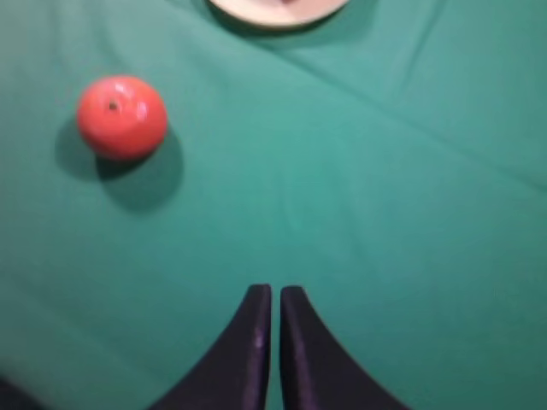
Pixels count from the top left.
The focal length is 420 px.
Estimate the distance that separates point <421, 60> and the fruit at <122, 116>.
About 289 mm
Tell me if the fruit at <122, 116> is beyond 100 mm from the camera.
Yes
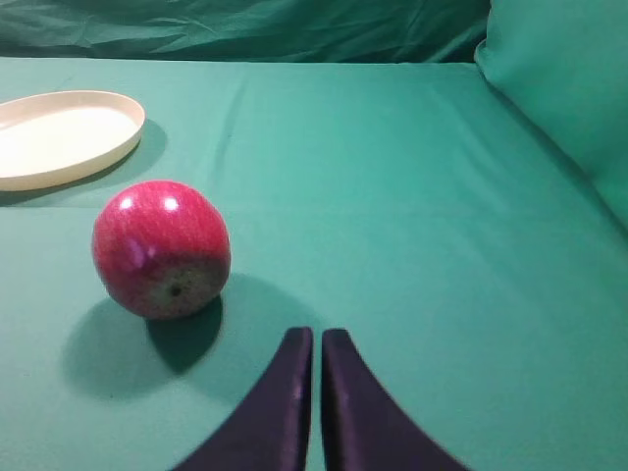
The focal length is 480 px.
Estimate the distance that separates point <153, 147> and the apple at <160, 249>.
About 256 mm
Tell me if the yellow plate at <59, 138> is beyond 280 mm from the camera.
Yes
